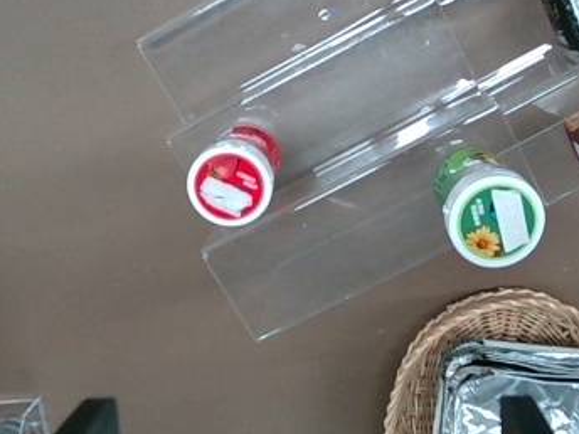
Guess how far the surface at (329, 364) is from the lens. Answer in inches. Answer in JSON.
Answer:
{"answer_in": 25.1}
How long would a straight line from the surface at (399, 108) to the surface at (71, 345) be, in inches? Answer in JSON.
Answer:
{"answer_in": 14.7}
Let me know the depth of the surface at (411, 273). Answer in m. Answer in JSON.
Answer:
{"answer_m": 0.599}
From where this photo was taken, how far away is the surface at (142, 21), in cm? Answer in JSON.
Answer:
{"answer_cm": 55.4}
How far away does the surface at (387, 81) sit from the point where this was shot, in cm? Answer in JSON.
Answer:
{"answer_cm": 54.8}
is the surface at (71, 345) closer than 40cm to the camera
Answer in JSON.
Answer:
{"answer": false}
